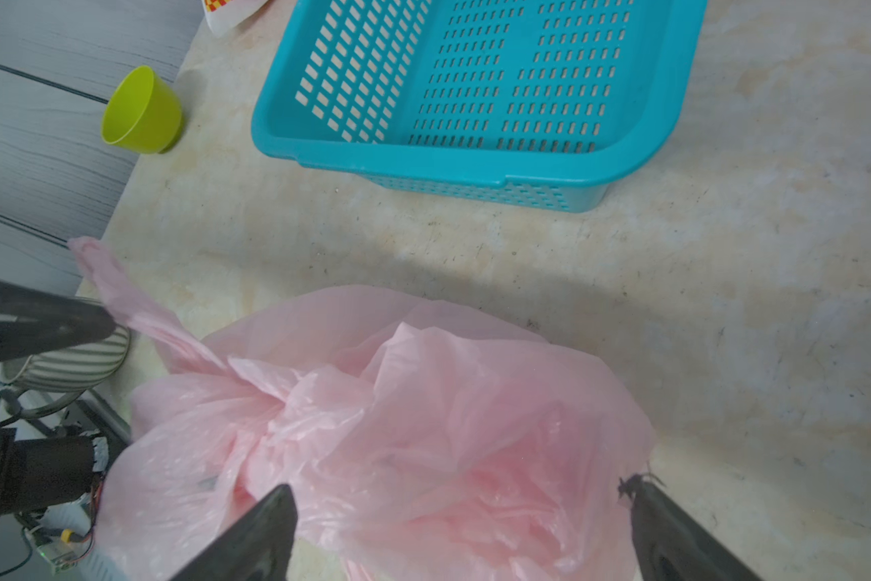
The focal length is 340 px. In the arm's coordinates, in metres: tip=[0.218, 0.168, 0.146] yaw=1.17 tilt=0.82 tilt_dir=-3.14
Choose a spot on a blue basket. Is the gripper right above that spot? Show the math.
Blue basket: at (504, 85)
Spot straight below the gripper: (549, 438)
Gap right in the picture ≈ -0.021 m
Gap up in the picture ≈ 0.251 m
Picture right, in the arm's axes = (cos(yaw), sin(yaw)) = (cos(1.17), sin(1.17)) = (0.390, 0.921)
Picture up, in the arm's axes = (-sin(yaw), cos(yaw)) = (-0.921, 0.390)
Move = gap right × picture right + gap up × picture up = -0.021 × (0.390, 0.921) + 0.251 × (-0.921, 0.390) = (-0.239, 0.079) m
Target = tip + move = (0.218, 0.168) + (-0.239, 0.079) = (-0.021, 0.247) m
Distance to move = √((-0.239)² + 0.079²) = 0.252 m
Lined up (within 0.02 m)? 0.252 ≥ 0.02, so no
